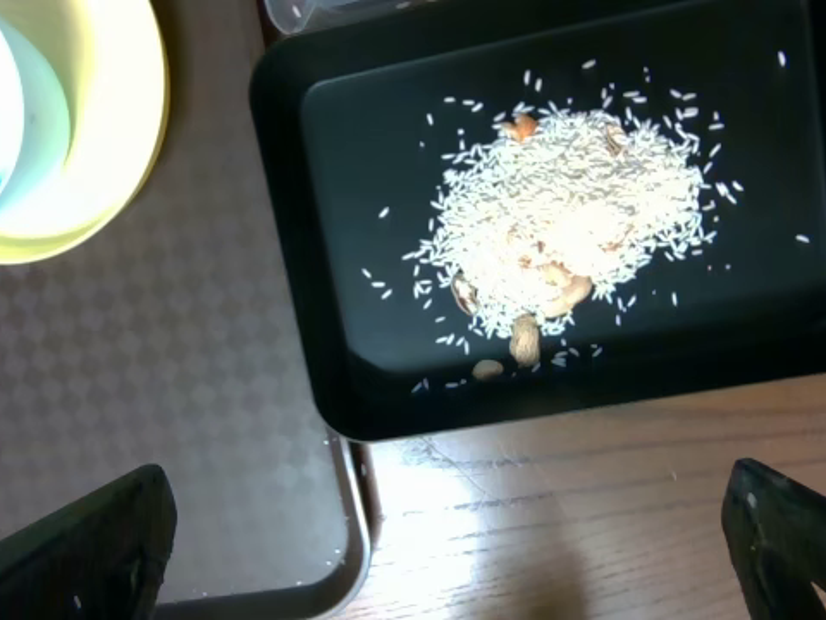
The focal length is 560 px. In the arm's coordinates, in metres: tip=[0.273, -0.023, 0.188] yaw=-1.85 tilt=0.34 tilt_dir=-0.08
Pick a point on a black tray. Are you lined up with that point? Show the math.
Black tray: at (807, 310)
Spot straight below the gripper: (465, 337)
Offset right in the picture ≈ 0.171 m
Offset up in the picture ≈ 0.016 m
Picture right, in the arm's axes = (cos(yaw), sin(yaw)) = (cos(-1.85), sin(-1.85)) = (-0.276, -0.961)
Picture up, in the arm's axes = (-sin(yaw), cos(yaw)) = (0.961, -0.276)
Move = offset right × picture right + offset up × picture up = 0.171 × (-0.276, -0.961) + 0.016 × (0.961, -0.276) = (-0.032, -0.169) m
New position = tip + move = (0.273, -0.023) + (-0.032, -0.169) = (0.241, -0.192) m
Length of the move = √((-0.032)² + (-0.169)²) = 0.172 m
Lined up (within 0.02 m)? 0.172 ≥ 0.02, so no
